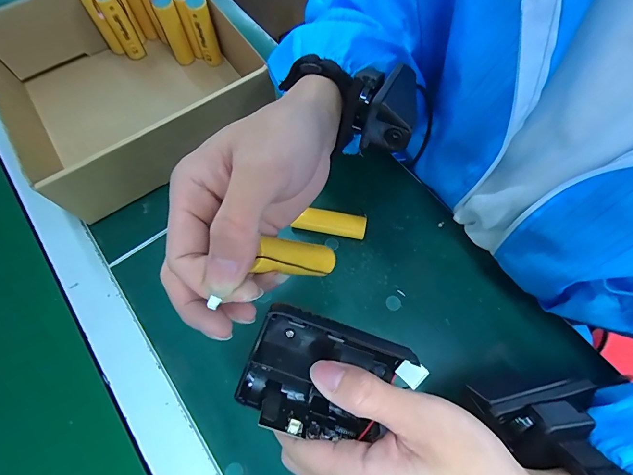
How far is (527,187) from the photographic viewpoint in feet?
0.722

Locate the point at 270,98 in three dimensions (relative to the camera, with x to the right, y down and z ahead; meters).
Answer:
(-0.046, -0.139, 0.333)

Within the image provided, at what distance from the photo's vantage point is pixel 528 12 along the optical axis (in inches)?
6.20

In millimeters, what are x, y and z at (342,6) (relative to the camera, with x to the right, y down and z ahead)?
(21, -185, 267)

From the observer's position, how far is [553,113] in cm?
20.0

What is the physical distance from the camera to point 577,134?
0.189 meters

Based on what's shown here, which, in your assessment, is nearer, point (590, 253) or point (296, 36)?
point (590, 253)

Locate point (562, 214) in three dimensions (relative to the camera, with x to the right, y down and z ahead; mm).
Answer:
(153, -15, 212)

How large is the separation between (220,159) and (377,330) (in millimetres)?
210

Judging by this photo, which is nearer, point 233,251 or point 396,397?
point 233,251

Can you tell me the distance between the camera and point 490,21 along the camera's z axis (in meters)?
0.208

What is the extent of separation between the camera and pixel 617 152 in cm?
17.0

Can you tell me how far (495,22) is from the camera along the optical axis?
205mm

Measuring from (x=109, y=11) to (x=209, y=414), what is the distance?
0.423 m

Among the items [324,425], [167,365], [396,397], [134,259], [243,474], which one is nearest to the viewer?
[396,397]

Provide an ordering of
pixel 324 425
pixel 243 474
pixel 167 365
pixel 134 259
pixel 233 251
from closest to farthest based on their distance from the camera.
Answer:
pixel 233 251, pixel 324 425, pixel 243 474, pixel 167 365, pixel 134 259

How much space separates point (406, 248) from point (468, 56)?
0.542 feet

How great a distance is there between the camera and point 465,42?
8.99 inches

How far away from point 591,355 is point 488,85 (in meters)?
0.227

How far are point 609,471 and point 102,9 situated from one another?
0.561 m

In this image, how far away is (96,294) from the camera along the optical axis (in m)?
0.307

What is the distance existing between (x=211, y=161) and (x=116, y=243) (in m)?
0.233

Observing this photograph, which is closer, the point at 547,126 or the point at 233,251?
the point at 233,251
